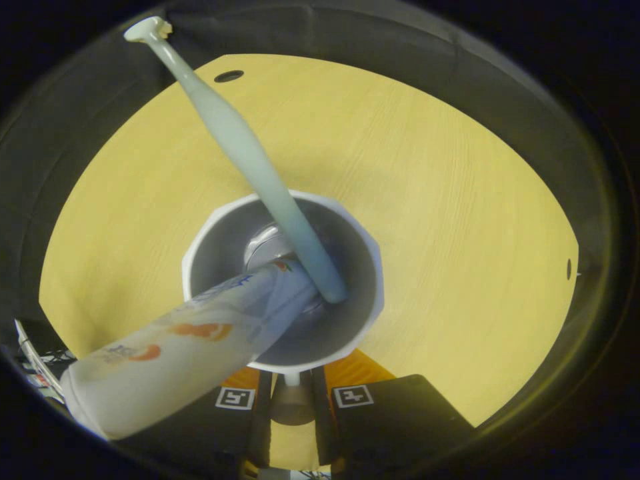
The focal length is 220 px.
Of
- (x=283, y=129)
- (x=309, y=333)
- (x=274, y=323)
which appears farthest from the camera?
(x=283, y=129)

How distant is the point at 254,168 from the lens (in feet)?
0.215

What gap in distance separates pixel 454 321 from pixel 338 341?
0.519 feet

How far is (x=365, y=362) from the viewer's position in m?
0.091

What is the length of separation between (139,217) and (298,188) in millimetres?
178

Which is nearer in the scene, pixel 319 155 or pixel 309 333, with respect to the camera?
pixel 309 333

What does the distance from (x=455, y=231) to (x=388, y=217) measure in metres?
0.076

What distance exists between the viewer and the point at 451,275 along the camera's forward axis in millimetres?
174

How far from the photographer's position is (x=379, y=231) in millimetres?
180

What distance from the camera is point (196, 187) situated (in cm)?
18.2

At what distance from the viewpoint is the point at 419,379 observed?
0.065 meters

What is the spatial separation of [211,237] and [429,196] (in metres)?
0.196

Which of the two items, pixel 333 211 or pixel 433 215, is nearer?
pixel 333 211

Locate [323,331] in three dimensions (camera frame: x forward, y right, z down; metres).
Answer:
(0.095, 0.003, 0.050)

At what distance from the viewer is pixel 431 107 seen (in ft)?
0.750

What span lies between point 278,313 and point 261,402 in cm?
4.4

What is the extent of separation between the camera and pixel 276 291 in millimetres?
77

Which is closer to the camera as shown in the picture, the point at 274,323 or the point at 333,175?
the point at 274,323

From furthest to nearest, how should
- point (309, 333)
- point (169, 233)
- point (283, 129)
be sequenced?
point (283, 129) → point (169, 233) → point (309, 333)

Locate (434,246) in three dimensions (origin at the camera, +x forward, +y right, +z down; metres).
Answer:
(0.179, 0.107, 0.006)

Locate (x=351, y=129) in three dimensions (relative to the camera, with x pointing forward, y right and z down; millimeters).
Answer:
(204, 38, -135)

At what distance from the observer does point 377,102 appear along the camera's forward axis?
8.62 inches

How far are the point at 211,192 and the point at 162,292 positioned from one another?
122mm
